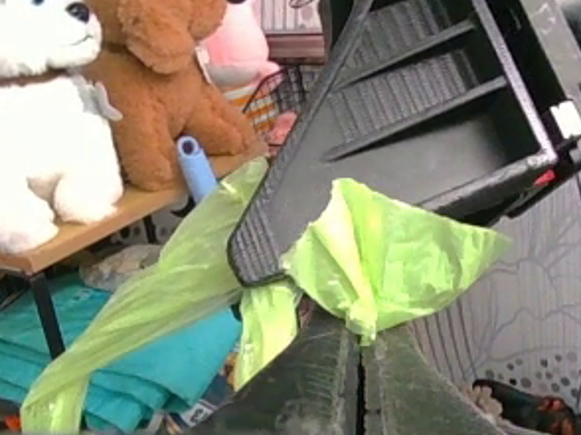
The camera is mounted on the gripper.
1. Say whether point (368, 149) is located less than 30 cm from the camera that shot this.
Yes.
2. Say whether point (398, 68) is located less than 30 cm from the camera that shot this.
Yes.
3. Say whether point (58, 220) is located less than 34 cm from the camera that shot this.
No.
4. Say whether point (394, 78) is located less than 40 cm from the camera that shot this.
Yes.
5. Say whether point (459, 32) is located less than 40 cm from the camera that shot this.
Yes.
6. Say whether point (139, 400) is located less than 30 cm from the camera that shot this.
No.
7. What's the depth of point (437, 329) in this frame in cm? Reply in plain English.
From where the picture was taken, point (437, 329) is about 100.1 cm away.
